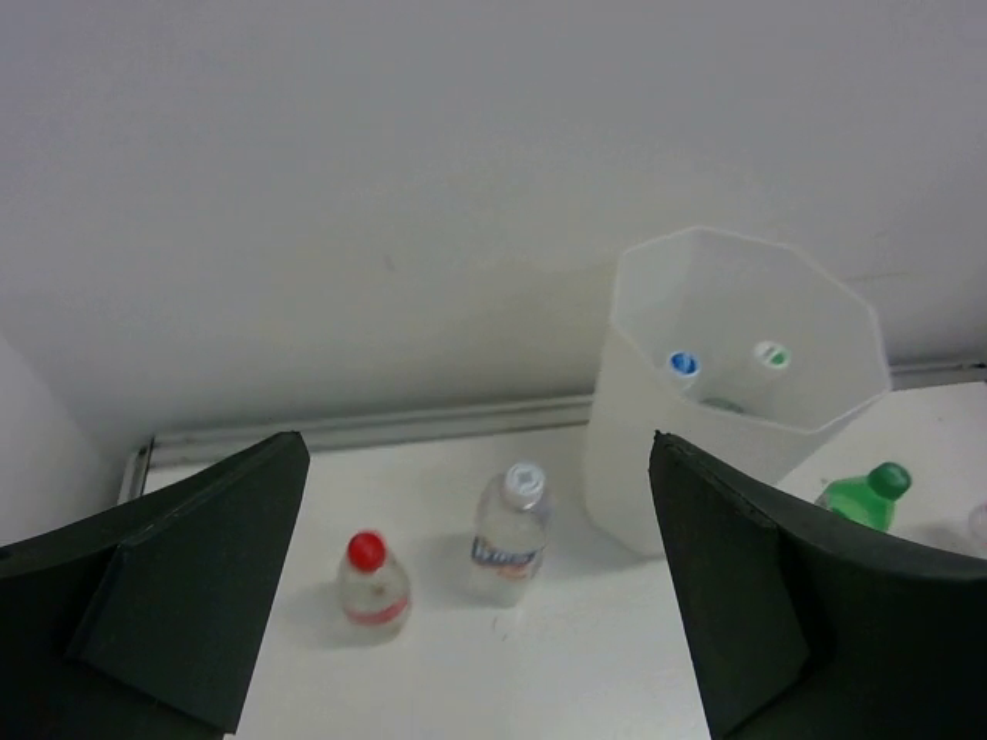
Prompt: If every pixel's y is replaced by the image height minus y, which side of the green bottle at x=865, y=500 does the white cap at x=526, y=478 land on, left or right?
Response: left

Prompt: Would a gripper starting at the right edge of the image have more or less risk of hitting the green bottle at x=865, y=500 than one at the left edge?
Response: more

